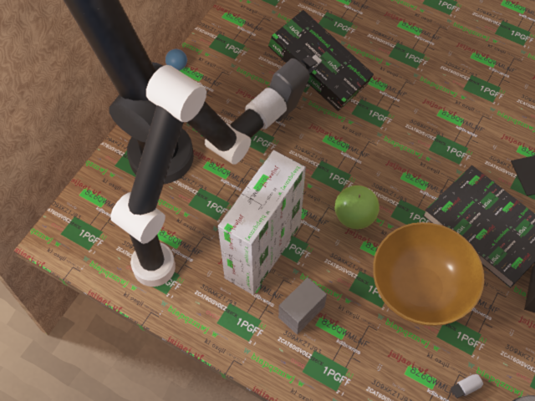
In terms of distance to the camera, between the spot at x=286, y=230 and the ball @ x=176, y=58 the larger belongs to the ball @ x=176, y=58.
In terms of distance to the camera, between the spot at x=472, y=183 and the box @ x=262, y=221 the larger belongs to the spot at x=472, y=183.
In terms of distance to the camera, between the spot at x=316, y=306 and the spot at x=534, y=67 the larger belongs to the spot at x=534, y=67.
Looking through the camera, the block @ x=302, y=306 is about 122 centimeters away.
